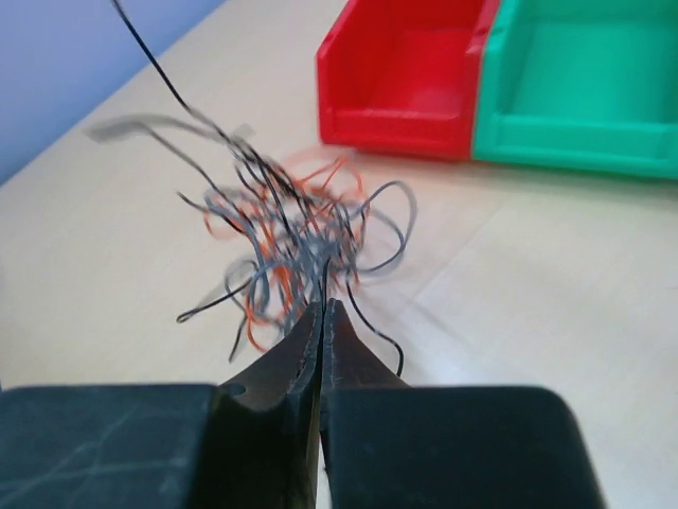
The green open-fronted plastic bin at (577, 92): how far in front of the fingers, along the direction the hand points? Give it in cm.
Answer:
20.7
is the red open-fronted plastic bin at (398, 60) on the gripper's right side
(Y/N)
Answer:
Y
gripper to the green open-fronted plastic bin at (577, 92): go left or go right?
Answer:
right
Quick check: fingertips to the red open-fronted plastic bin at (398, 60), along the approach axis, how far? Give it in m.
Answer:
0.304
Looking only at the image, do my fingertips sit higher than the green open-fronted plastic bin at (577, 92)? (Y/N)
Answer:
N
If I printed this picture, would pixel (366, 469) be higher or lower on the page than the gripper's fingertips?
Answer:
lower
